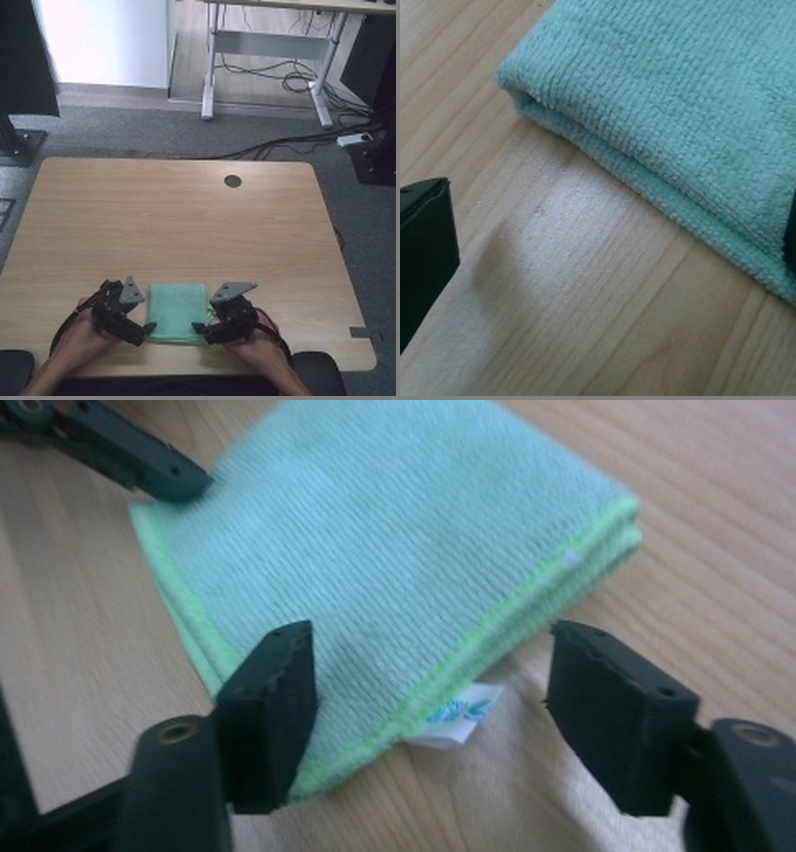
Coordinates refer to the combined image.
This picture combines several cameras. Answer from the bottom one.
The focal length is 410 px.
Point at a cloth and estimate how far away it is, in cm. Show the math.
Pixel: (376, 542)
Endpoints: (197, 672), (541, 434)
Size in pixels = √((541 − 197)² + (672 − 434)²) = 418 px
Actual size ≈ 12.9 cm
Distance from the camera = focal length × actual size ÷ size in pixels = 410 × 12.9 ÷ 418 = 12.7 cm
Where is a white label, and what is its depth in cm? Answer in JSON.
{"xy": [460, 716], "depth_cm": 11.2}
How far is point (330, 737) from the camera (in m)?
0.10
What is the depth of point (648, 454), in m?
0.15
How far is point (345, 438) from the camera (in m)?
0.15
